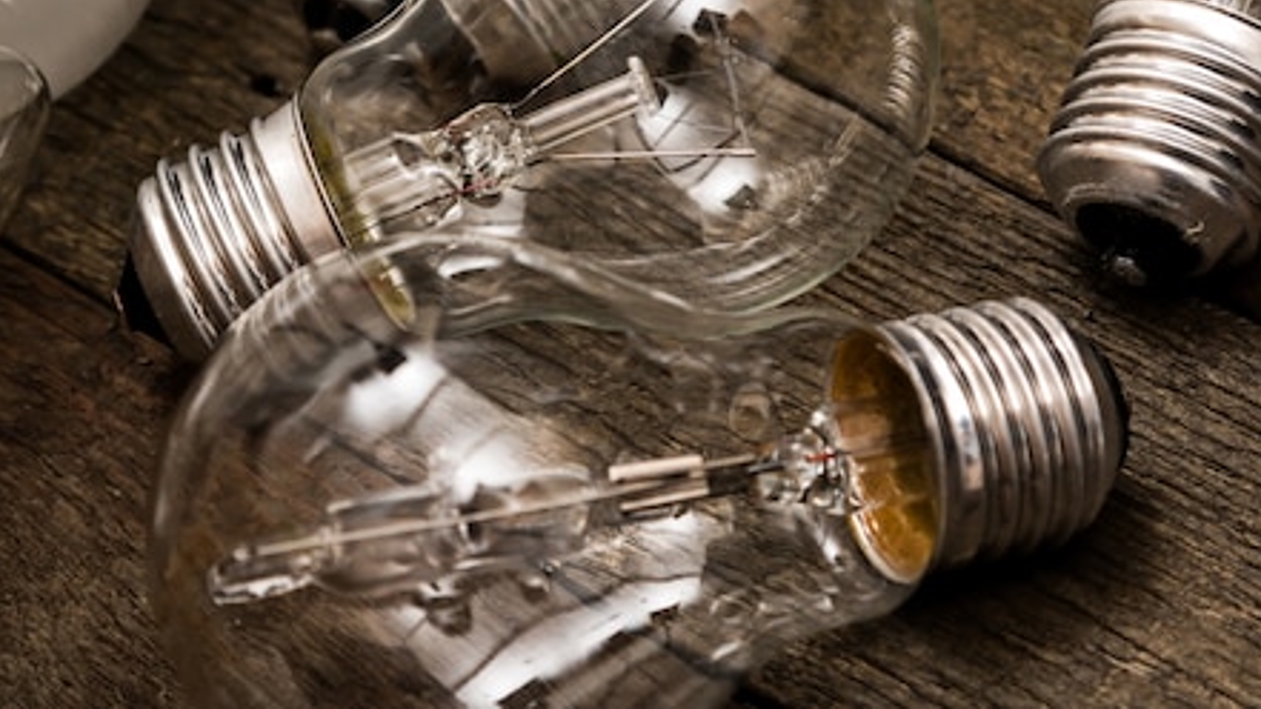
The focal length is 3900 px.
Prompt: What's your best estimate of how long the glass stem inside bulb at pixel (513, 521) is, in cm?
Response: 5.6

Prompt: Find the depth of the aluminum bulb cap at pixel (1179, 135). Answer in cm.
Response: 37.2

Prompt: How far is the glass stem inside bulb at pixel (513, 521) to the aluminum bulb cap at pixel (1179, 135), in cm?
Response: 7.7

